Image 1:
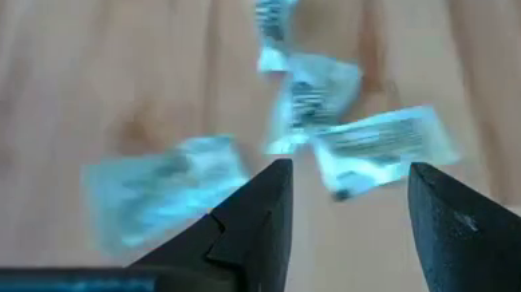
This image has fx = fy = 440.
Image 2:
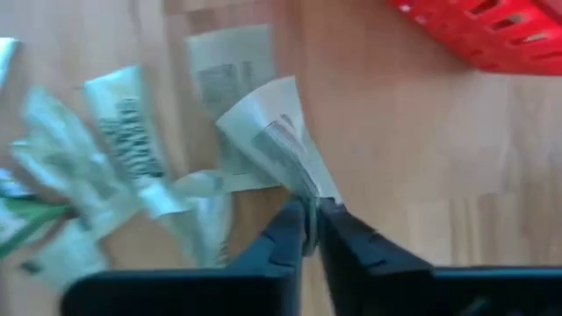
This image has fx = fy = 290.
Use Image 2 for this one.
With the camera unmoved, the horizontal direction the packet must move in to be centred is right.
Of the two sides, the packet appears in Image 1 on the right.
